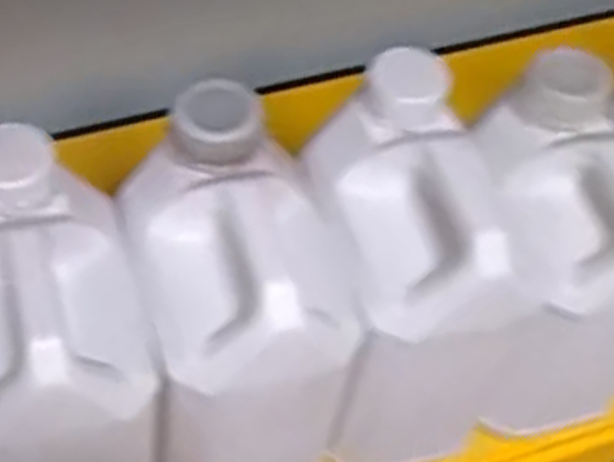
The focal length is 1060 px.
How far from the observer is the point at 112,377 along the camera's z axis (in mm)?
504

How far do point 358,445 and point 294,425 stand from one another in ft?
0.186

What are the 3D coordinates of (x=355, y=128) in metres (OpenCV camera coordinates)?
(0.027, -0.058, 0.602)

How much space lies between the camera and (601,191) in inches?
24.66

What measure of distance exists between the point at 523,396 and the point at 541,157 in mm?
166

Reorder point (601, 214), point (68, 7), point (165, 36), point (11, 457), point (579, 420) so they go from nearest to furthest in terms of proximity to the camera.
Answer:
point (11, 457) < point (601, 214) < point (579, 420) < point (68, 7) < point (165, 36)

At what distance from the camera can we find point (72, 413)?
0.501 m

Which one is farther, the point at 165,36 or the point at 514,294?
the point at 165,36

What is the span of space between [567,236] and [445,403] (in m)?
0.132

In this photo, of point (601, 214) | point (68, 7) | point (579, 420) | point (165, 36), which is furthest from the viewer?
point (165, 36)

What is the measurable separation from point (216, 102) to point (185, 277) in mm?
93

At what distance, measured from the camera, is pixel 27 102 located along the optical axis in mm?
957

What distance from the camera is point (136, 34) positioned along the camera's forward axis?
38.90 inches

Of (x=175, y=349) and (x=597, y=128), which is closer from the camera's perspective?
(x=175, y=349)

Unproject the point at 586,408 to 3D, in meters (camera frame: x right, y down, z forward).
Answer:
(0.189, 0.121, 0.739)

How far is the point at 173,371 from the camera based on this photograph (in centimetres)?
53.9

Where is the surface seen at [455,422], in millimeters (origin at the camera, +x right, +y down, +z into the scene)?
(96, 124, 696)

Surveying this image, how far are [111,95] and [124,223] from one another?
46.1 centimetres

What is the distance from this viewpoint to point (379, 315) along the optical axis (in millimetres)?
566

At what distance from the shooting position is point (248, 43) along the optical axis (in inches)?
42.56

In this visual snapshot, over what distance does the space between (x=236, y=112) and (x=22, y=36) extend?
1.354 ft

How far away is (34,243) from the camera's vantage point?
0.510 metres

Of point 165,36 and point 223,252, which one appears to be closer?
point 223,252
